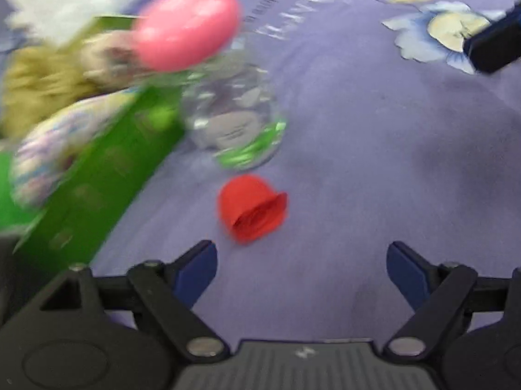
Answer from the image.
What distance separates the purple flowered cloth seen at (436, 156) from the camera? 8.8 inches
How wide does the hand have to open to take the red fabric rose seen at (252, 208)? 1.7 inches
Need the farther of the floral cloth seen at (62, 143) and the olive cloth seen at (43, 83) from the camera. the olive cloth
